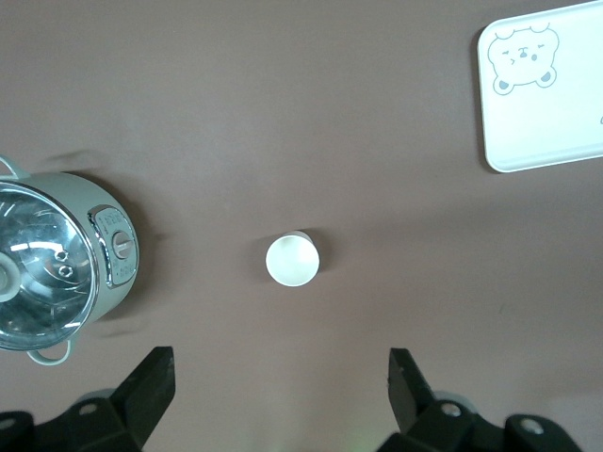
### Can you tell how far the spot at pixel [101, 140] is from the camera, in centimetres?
58.7 cm

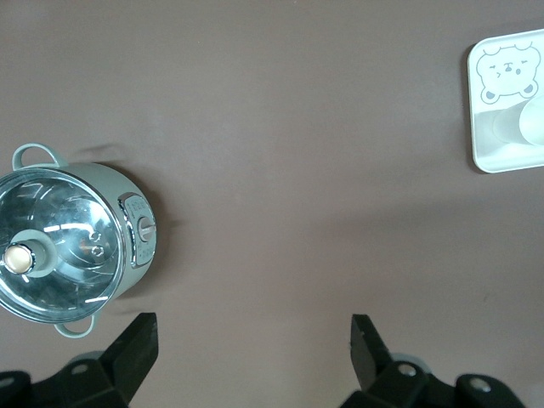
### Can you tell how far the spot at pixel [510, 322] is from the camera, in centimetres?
61.5 cm

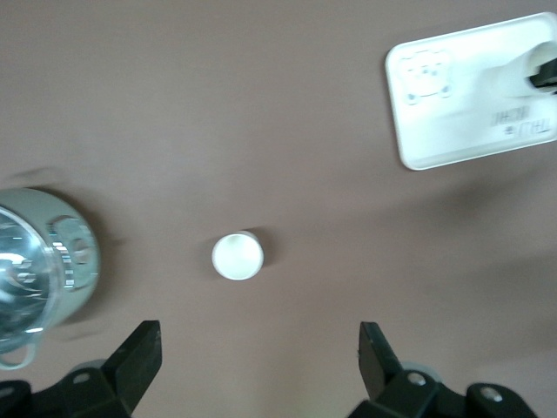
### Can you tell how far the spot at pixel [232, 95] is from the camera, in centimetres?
59.3 cm

